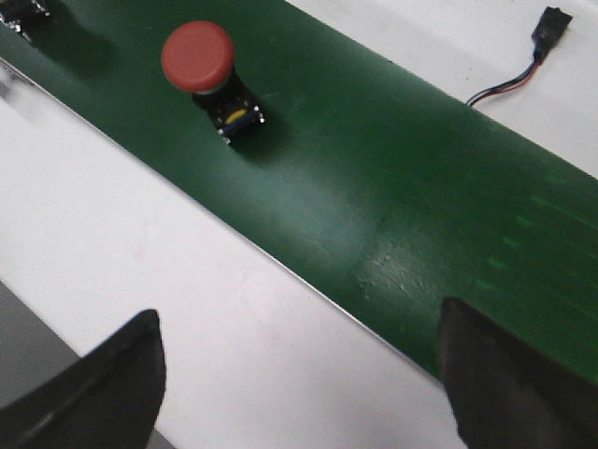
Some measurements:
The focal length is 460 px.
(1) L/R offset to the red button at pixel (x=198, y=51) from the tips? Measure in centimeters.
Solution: 5.4 centimeters to the left
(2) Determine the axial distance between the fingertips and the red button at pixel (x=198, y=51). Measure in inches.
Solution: 6.0 inches
